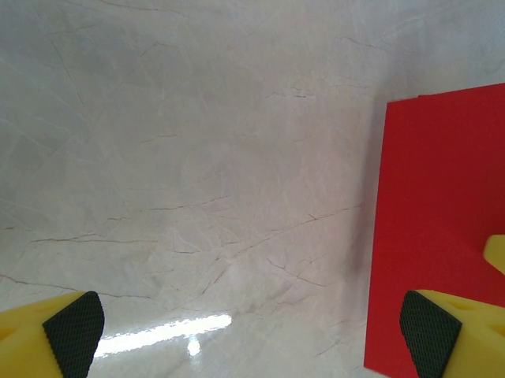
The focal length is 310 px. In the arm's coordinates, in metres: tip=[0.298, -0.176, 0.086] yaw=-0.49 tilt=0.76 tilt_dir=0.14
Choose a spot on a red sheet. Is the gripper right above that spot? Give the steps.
Red sheet: pixel (438, 228)
Spot straight below the gripper: (162, 259)
Offset right in the image: about 0.156 m
Offset up in the image: about 0.006 m
Image right, in the arm's axes = (cos(yaw), sin(yaw)) = (cos(-0.49), sin(-0.49)) = (0.882, -0.471)
Image up, in the arm's axes = (-sin(yaw), cos(yaw)) = (0.471, 0.882)
Move = offset right * image right + offset up * image up = 0.156 * (0.882, -0.471) + 0.006 * (0.471, 0.882) = (0.140, -0.068) m
New position = tip + move = (0.298, -0.176) + (0.140, -0.068) = (0.438, -0.244) m
Length of the move = sqrt(0.140^2 + (-0.068)^2) = 0.156 m
Lined up (within 0.02 m)? 0.156 >= 0.02, so no
